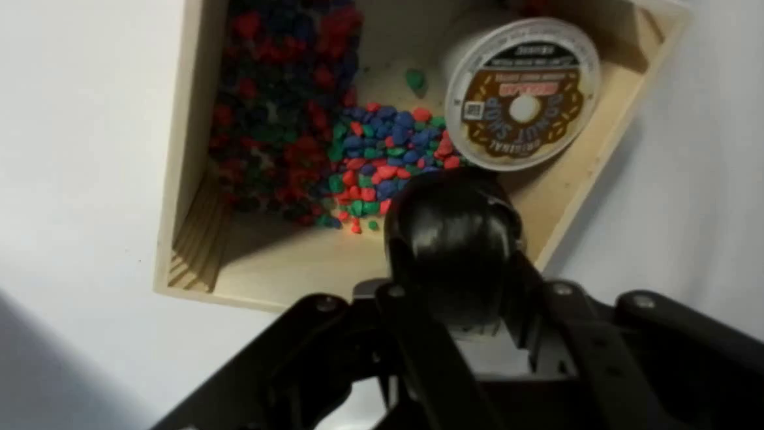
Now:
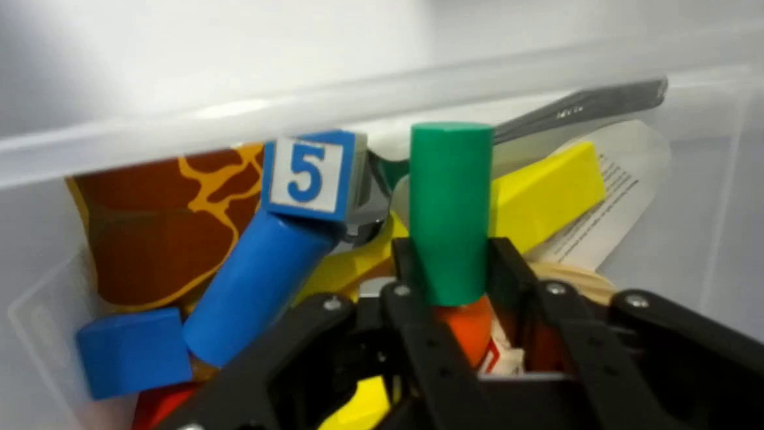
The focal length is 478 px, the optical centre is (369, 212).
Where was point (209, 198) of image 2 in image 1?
out of view
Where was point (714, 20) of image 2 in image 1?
hidden
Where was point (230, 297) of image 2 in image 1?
out of view
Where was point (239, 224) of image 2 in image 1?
out of view
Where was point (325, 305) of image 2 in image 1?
on the gripper
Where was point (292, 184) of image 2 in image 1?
out of view
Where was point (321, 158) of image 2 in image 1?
out of view
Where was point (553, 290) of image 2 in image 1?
on the gripper
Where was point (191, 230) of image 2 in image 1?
out of view
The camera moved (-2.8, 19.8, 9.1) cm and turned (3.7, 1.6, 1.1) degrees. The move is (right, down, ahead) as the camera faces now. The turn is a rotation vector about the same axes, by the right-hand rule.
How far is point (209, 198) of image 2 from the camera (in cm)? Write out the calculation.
Match in image 1: out of view, so can't triangulate
Estimated depth ~ 17.9 cm
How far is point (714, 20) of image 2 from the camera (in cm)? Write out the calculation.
Match in image 1: hidden, so can't triangulate
Estimated depth ~ 20.0 cm
